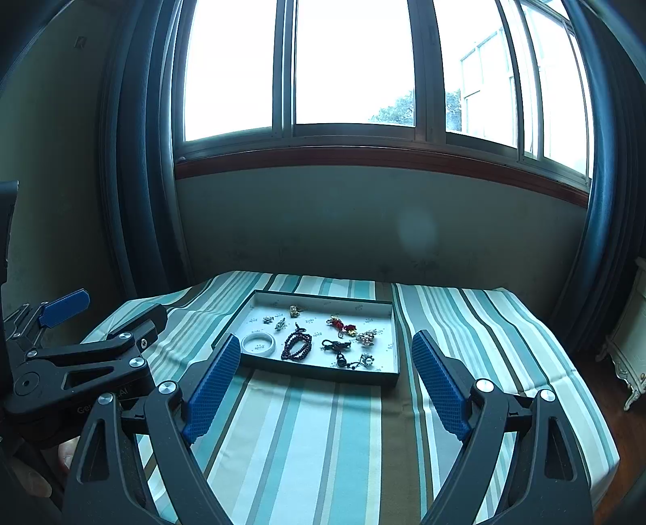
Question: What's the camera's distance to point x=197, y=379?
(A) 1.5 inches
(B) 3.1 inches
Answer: B

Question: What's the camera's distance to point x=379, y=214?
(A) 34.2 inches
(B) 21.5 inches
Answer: A

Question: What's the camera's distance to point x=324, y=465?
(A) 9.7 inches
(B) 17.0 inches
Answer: A

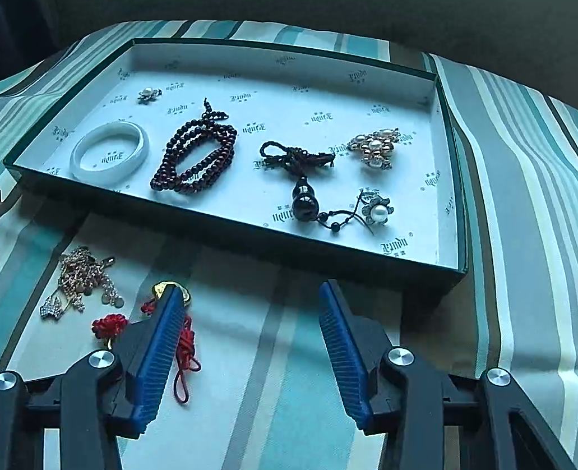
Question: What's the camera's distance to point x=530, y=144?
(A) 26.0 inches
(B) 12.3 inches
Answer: B

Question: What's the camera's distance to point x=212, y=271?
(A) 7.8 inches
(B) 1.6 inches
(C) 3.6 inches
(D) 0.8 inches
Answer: A

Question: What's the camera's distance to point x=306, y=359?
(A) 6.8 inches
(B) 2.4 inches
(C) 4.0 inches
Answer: A

